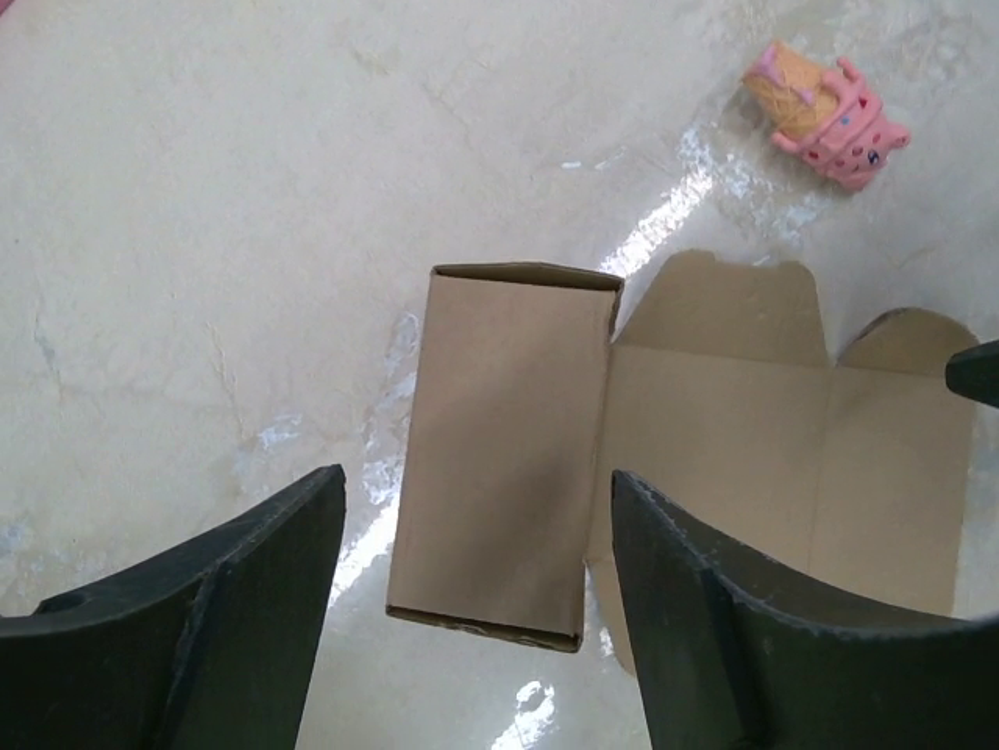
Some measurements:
**Question:** Report x, y, z in m for the small pink ice-cream toy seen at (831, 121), relative to the camera, with axes x right, y down, z forward.
**Answer:** (0.132, -0.106, 0.248)

